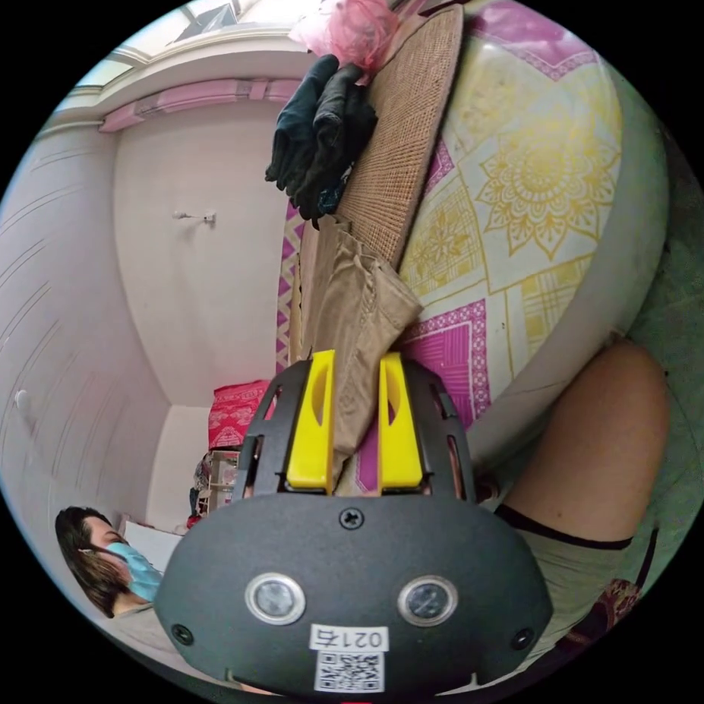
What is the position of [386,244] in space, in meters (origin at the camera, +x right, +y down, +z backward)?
(0.056, -0.179, -0.332)

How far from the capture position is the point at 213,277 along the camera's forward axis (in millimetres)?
2246

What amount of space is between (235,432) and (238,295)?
202.6 centimetres

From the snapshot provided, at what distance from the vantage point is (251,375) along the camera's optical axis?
3.360 m

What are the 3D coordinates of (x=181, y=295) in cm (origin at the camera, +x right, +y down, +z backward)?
(-222.0, -74.5, -225.8)

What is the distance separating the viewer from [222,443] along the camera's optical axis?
2.790 metres

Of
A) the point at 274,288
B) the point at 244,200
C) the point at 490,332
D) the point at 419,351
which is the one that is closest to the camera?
the point at 490,332

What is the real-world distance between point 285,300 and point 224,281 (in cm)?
81.0

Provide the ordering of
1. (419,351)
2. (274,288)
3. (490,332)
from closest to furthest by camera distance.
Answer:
(490,332), (419,351), (274,288)

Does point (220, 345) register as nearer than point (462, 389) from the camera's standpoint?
No

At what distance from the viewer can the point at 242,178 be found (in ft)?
5.430

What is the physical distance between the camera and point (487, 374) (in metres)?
0.180

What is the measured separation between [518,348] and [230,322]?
3133mm

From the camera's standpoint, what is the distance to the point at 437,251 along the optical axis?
0.795 ft

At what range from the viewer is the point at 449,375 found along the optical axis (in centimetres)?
22.3

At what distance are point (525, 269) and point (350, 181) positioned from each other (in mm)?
577

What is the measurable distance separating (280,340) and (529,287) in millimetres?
3084

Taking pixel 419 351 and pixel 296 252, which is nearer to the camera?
pixel 419 351

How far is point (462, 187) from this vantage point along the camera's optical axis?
183 millimetres

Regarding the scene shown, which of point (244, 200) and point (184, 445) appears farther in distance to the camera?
point (184, 445)

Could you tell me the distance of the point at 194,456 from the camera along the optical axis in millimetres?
2862

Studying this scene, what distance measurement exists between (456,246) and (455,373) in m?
0.144

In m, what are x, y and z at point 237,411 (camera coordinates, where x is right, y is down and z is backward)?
(-1.859, 0.943, -3.135)
